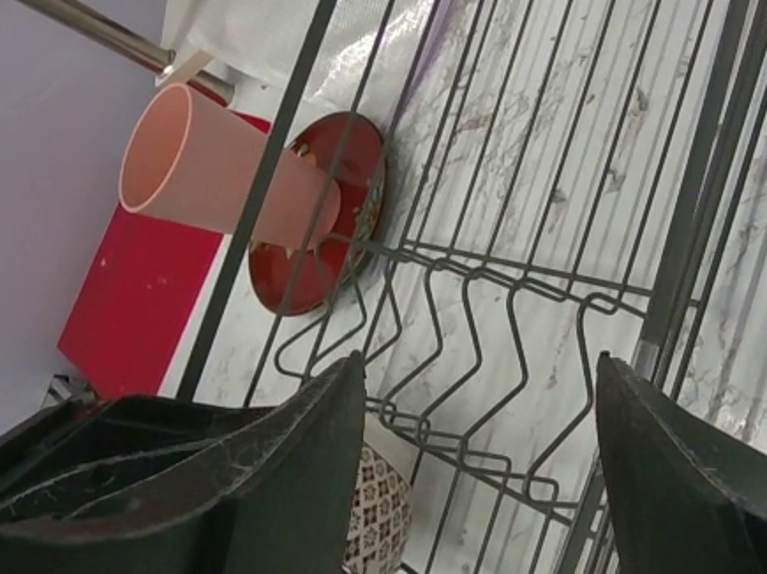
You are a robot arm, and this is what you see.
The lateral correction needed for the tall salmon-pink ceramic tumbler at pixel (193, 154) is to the left.
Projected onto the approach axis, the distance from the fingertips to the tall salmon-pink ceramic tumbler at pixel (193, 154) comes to 9.5 in.
